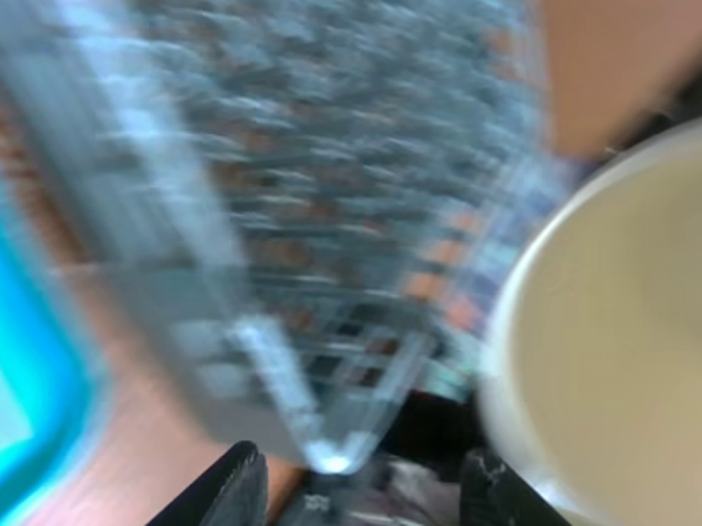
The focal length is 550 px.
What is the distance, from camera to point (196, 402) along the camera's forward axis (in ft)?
1.126

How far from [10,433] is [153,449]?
0.085 m

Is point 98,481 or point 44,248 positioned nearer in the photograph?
point 44,248

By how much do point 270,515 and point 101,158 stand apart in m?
0.287

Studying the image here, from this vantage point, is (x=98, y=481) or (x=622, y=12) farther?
(x=622, y=12)

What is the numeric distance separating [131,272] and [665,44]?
706 mm

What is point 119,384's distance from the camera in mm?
304

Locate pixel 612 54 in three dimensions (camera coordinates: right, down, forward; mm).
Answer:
(349, -279, 720)

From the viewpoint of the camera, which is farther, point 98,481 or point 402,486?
point 402,486

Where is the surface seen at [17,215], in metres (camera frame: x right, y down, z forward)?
(-0.155, -0.022, 0.257)

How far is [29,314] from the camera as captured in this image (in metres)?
0.263

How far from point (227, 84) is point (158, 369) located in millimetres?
177

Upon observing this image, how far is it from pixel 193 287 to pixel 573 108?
679mm

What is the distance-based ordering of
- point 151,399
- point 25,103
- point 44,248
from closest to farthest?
point 25,103 → point 44,248 → point 151,399

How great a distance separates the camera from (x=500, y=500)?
7.1 centimetres

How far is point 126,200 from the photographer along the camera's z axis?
0.265 metres

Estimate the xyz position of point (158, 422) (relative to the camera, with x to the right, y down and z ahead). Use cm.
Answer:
(-11.6, 9.7, 32.8)

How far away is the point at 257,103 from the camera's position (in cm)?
35.7

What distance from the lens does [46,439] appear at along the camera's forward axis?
27.3 centimetres

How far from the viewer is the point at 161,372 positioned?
326mm

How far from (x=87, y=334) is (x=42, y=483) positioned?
0.248 ft

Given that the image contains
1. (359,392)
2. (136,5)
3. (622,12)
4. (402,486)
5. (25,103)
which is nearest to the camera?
(25,103)

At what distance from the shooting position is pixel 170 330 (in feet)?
1.024
